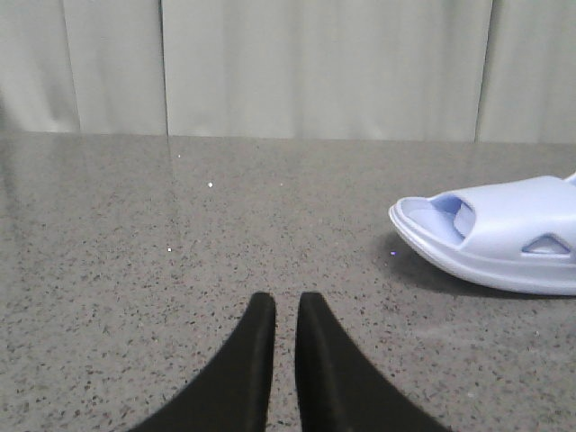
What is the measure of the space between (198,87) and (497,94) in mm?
410

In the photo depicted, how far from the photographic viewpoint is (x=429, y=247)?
11.57 inches

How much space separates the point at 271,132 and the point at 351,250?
0.335 m

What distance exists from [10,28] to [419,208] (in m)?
0.566

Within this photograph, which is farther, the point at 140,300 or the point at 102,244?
the point at 102,244

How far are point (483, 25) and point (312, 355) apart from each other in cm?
61.2

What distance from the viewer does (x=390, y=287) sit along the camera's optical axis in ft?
0.954

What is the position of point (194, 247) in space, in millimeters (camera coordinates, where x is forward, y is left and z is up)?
(334, 71, -37)

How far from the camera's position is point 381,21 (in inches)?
22.97

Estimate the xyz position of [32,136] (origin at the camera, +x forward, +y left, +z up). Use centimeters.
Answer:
(61.3, 35.0, 8.5)

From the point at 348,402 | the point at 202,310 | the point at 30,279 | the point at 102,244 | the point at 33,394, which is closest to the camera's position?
the point at 348,402

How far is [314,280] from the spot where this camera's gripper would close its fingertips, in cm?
18.3

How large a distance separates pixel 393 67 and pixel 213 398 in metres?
0.595

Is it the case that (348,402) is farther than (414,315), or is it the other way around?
(414,315)

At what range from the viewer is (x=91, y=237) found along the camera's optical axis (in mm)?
346

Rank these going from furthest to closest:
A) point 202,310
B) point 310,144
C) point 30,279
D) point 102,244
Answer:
1. point 310,144
2. point 102,244
3. point 30,279
4. point 202,310

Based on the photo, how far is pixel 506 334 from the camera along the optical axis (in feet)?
0.823

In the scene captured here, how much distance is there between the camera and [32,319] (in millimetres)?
254

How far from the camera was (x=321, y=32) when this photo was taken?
589mm

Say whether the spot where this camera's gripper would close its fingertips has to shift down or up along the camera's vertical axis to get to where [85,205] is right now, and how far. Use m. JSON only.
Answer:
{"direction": "up", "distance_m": 0.026}

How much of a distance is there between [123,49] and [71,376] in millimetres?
482

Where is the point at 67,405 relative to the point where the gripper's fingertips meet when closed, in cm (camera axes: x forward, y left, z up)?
(8.3, 9.8, -5.9)

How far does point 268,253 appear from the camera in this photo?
328 mm

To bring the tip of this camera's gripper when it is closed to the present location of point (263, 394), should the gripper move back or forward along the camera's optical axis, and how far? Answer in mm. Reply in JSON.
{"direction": "back", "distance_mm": 45}

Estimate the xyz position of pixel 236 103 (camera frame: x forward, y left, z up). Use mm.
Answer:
(615, 72, 132)

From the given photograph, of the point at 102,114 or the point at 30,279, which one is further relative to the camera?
the point at 102,114

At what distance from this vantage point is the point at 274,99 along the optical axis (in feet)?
2.024
